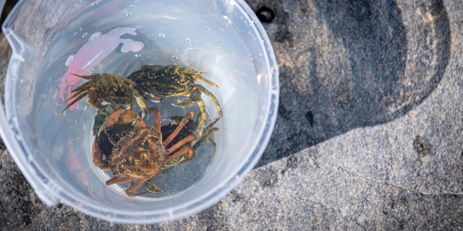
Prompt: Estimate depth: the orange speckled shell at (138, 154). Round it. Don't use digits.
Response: thirty-two centimetres

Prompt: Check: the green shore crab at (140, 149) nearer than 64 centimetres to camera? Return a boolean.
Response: true

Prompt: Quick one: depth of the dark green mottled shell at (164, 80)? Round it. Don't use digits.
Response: thirty-five centimetres

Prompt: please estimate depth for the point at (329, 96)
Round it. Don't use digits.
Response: thirty-eight centimetres

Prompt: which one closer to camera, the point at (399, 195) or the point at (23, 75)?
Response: the point at (23, 75)

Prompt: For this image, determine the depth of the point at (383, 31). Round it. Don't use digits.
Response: thirty-nine centimetres

